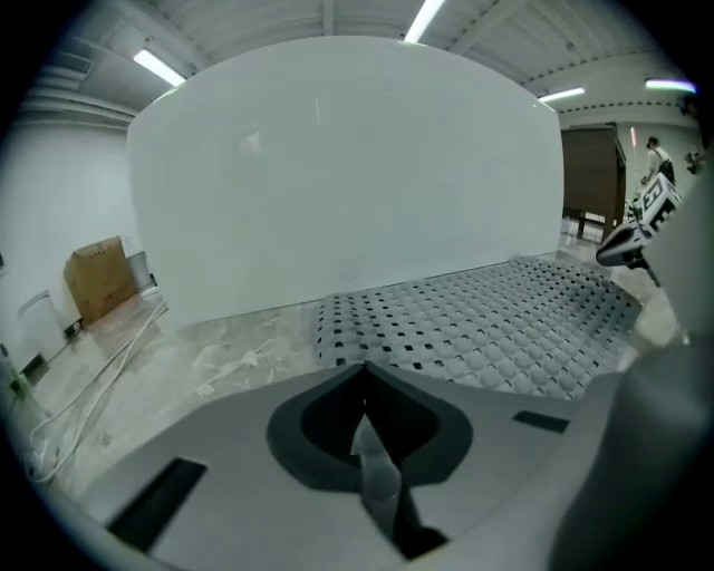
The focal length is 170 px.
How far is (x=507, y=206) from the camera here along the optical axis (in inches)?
13.32

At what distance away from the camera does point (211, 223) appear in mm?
261

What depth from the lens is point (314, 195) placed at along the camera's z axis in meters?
0.28

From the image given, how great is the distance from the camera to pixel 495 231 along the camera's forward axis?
14.15 inches

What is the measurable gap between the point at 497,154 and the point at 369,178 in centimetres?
33.9

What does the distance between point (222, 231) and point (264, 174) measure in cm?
13.9

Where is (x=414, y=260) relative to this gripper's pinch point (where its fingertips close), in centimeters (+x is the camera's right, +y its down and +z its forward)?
(10.9, -10.7, 24.6)

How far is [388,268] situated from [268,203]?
27.0cm

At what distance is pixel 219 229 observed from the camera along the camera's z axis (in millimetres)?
270

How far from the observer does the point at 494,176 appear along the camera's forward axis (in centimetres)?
30.4

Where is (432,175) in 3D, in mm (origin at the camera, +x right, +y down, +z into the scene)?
(144, -220, 290)

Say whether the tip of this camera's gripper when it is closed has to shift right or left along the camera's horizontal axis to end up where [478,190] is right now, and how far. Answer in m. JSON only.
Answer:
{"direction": "right", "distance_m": 0.261}

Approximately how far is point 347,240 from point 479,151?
0.37 metres

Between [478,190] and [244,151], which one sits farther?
[478,190]

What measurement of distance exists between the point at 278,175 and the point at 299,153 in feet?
0.18

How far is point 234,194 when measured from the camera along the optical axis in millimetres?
254

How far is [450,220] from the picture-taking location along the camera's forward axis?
1.086 ft

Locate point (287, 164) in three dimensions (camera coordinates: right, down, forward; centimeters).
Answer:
(-13.2, -21.9, 25.4)

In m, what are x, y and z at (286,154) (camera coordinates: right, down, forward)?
(-0.135, -0.238, 0.248)

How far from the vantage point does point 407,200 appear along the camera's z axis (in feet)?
1.00

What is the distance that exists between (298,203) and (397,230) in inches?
7.71

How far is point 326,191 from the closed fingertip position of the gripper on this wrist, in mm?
290
